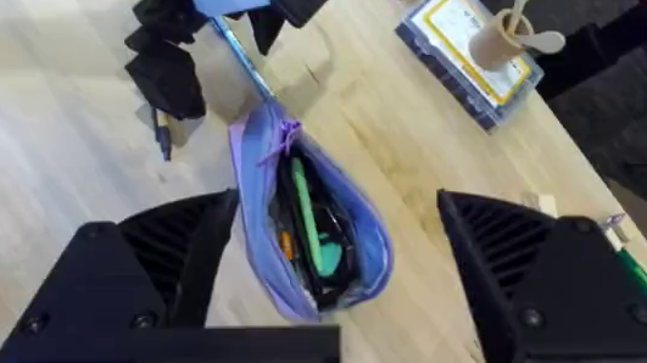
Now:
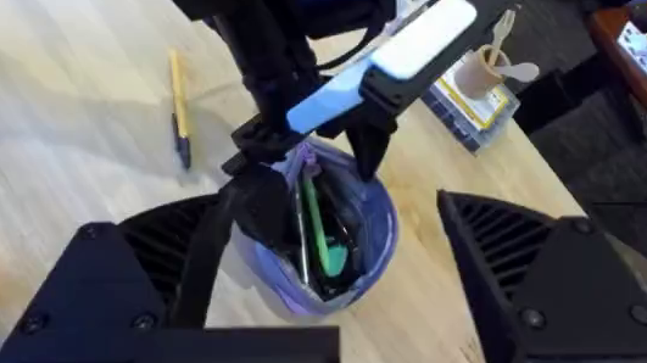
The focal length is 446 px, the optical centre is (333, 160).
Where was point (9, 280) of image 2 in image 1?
out of view
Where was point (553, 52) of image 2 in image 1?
[591, 2]
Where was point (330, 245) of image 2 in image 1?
[323, 242]
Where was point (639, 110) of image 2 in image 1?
out of view
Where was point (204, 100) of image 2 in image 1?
hidden
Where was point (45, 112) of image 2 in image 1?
[11, 104]
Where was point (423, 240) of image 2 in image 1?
[428, 230]
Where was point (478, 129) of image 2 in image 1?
[494, 106]
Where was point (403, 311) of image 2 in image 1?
[405, 308]
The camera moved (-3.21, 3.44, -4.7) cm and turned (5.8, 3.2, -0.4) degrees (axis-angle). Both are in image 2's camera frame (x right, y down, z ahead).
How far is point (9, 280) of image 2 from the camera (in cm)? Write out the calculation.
In image 1: out of view, so can't triangulate
Depth by eye ~ 37.2 cm
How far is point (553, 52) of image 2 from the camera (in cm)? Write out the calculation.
In image 1: (591, 2)
Lens distortion: small
With the camera's turn undone = (591, 2) rotated by (-5.8, -3.2, 0.4) degrees = (553, 57)
Disparity in y = 57 - 52 = 5 px, too small to triangulate
Depth by eye ~ 266.0 cm
